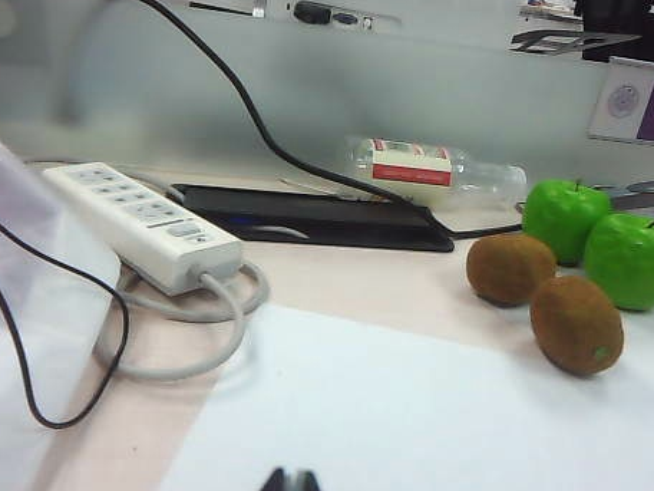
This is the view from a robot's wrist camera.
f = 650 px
Looking at the white paper at (459,450) and point (131,184), the camera sits closer to the white paper at (459,450).
In this photo, of point (38,478) and the power strip at (145,226), the one closer to the camera is point (38,478).
The estimated distance from the kiwis at (577,323) to point (92,49) is 19 inches.
From where the picture was taken, point (92,49) is about 24 inches away.
The estimated depth of point (270,253) from the camera is 21 inches.
From where the picture was taken, the kiwis at (577,323) is about 17 inches away.
Between point (162,349) and point (650,117), the more distant from the lens is point (650,117).
From where the picture was taken, point (10,187) is about 17 inches away.
